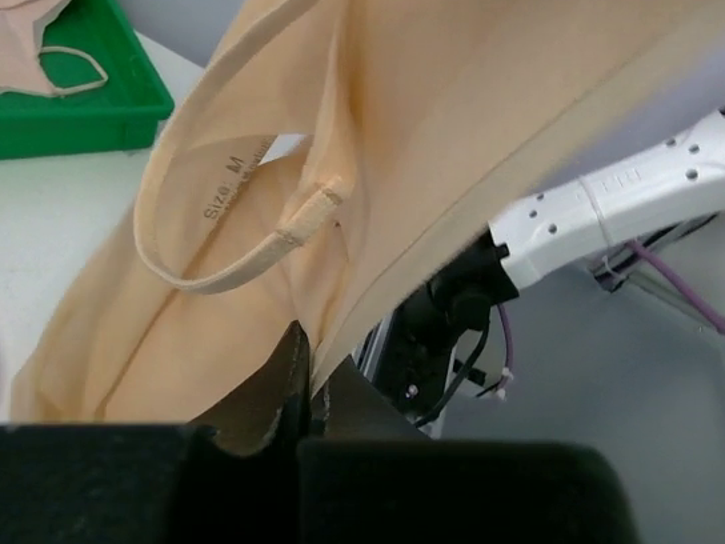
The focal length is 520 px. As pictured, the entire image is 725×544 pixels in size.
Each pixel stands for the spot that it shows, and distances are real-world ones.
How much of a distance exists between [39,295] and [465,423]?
0.40m

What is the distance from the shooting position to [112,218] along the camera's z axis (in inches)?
19.11

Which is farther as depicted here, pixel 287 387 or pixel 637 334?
pixel 637 334

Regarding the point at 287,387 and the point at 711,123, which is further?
the point at 711,123

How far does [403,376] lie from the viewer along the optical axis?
1.647 feet

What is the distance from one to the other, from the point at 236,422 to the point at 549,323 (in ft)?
2.10

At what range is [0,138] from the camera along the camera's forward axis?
0.45 metres

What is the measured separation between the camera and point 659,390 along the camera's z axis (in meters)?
0.68

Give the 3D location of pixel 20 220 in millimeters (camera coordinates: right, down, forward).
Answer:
(-302, -45, 443)

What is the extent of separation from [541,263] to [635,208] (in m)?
0.08

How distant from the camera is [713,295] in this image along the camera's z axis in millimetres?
809

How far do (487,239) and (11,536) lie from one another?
1.425ft

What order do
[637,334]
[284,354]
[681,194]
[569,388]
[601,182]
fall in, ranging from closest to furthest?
[284,354], [681,194], [601,182], [569,388], [637,334]

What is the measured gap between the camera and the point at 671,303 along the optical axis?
0.82m

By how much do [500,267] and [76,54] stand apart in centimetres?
54.0

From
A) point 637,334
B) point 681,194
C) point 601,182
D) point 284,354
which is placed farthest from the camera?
point 637,334

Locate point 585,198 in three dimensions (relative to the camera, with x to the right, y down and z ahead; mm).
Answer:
(174, -58, 412)

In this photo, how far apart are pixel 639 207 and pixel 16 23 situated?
0.66 metres

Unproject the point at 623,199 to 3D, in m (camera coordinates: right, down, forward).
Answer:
(0.195, -0.054, 0.396)

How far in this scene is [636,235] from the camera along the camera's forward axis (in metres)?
0.41

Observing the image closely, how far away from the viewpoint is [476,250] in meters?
0.44

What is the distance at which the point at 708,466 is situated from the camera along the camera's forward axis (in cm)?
62.8
